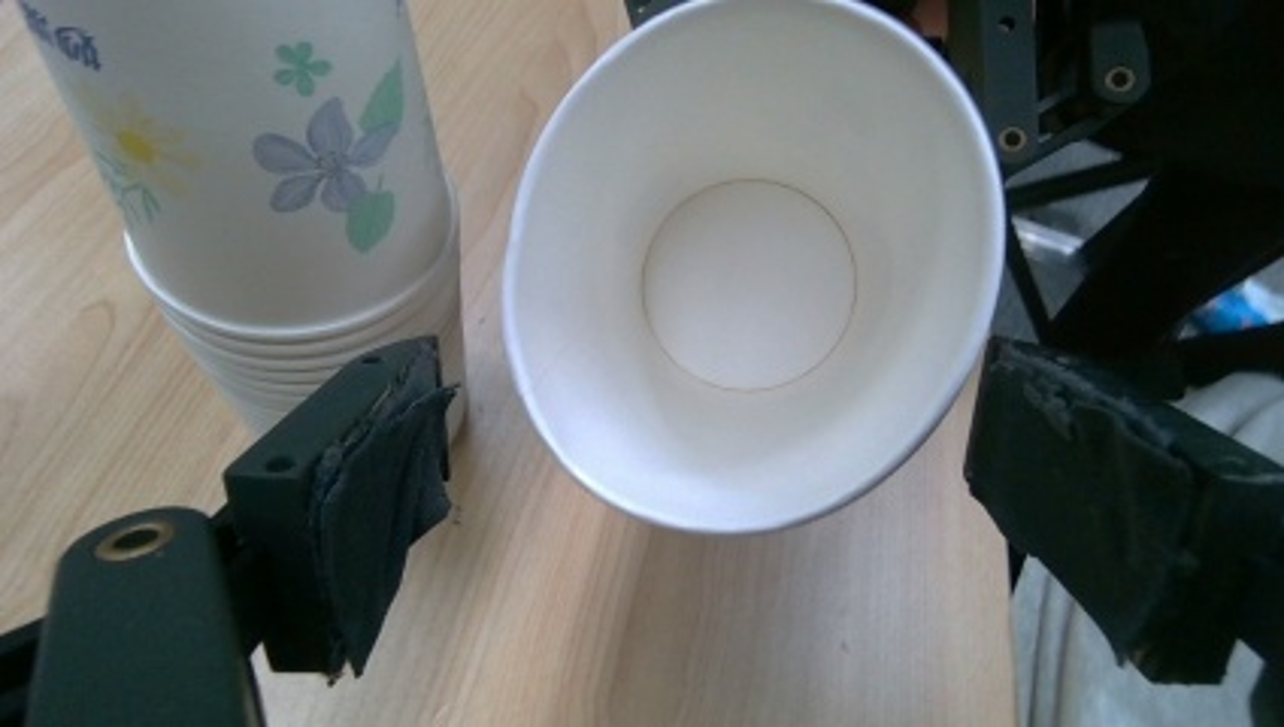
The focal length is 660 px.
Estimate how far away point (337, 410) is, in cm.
7.8
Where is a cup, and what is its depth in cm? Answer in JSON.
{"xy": [755, 262], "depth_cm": 14.2}
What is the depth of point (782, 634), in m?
0.22
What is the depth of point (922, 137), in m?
0.11
